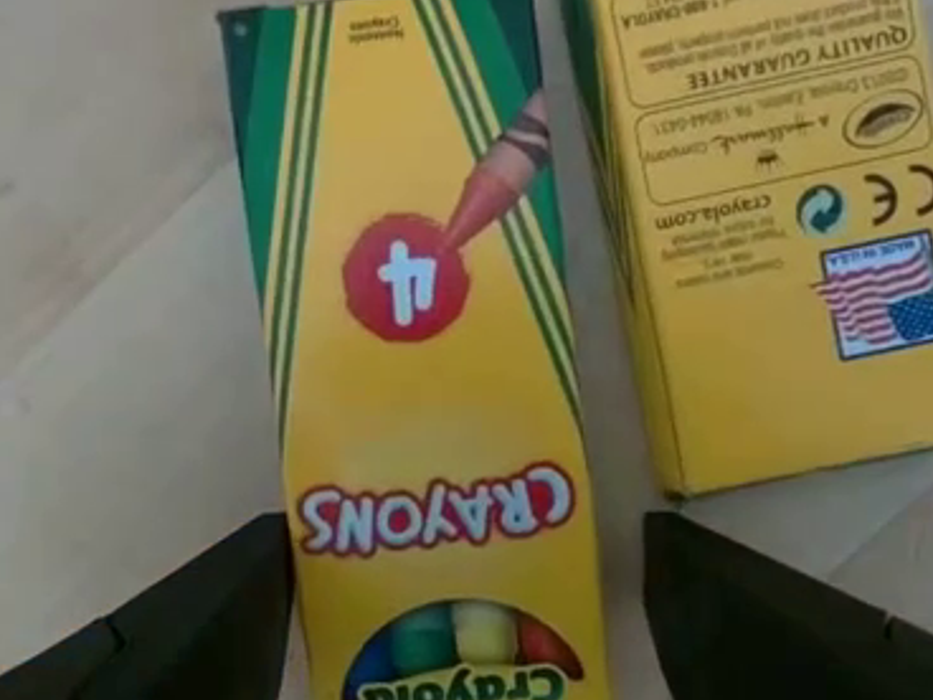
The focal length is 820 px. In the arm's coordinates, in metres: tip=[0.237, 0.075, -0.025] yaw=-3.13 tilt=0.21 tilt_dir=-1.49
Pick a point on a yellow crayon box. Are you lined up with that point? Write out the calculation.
Yellow crayon box: at (419, 369)
Going straight down, the gripper lands at: (463, 542)
Error right in the image ~ -0.007 m
Error up in the image ~ 0.025 m
Image right, in the arm's axes = (cos(yaw), sin(yaw)) = (cos(-3.13), sin(-3.13)) = (-1.000, -0.012)
Image up, in the arm's axes = (-sin(yaw), cos(yaw)) = (0.012, -1.000)
Move = error right * image right + error up * image up = -0.007 * (-1.000, -0.012) + 0.025 * (0.012, -1.000) = (0.007, -0.025) m
Goal = tip + move = (0.237, 0.075) + (0.007, -0.025) = (0.244, 0.050) m
Length of the move = sqrt(0.007**2 + (-0.025)**2) = 0.026 m
Lined up (within 0.02 m)? 0.026 >= 0.02, so no
